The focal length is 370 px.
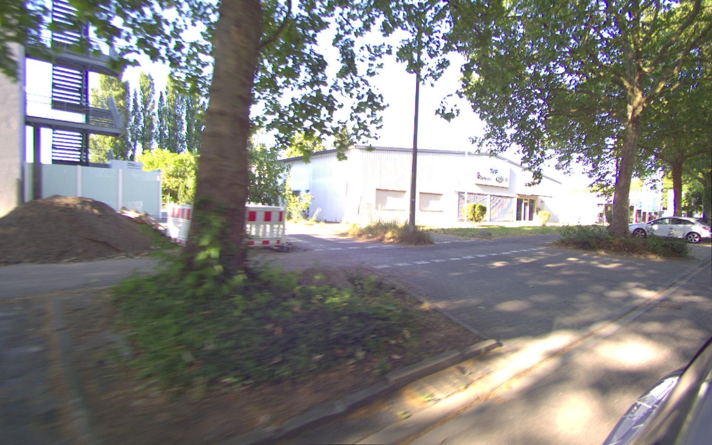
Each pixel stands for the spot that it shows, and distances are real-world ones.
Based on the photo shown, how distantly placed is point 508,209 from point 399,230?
85.6 feet

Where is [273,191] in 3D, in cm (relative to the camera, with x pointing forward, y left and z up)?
(2172, 458, 151)

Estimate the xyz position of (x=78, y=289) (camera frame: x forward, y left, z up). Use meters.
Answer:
(4.99, 3.69, -0.92)

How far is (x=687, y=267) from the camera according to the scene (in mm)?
10901

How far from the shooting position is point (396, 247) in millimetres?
12014

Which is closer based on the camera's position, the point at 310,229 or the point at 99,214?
the point at 99,214

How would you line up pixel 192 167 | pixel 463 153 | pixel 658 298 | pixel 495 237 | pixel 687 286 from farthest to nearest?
1. pixel 463 153
2. pixel 192 167
3. pixel 495 237
4. pixel 687 286
5. pixel 658 298

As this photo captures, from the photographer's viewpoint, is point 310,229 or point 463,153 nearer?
point 310,229

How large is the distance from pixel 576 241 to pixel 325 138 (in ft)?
37.3

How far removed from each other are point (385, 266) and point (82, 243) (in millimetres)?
6365

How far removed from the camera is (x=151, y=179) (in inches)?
1453

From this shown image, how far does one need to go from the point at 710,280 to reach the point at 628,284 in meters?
2.77

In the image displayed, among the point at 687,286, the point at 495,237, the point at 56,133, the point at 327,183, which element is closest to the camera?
the point at 687,286

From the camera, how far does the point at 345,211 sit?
16959 mm

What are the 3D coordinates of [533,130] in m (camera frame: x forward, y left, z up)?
(19.09, -9.46, 4.38)

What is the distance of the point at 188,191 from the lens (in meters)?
30.0

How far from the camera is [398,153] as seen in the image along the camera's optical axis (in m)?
25.5

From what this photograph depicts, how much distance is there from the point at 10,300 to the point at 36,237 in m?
3.28

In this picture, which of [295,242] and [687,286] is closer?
[687,286]

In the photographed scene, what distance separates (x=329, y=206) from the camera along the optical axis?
25492 millimetres

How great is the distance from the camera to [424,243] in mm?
13306

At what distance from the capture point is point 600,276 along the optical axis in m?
8.87

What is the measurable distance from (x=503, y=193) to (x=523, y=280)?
29.7 m
